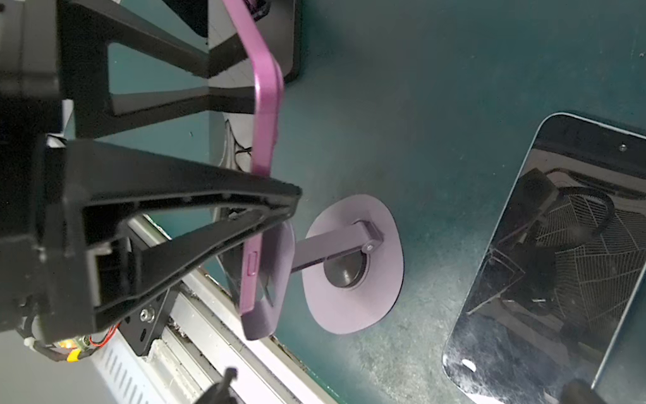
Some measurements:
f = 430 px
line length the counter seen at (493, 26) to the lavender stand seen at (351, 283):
7.1 inches
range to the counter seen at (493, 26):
9.8 inches
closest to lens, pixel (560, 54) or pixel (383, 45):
pixel (560, 54)
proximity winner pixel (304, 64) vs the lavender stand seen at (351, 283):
the lavender stand seen at (351, 283)
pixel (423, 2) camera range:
11.3 inches
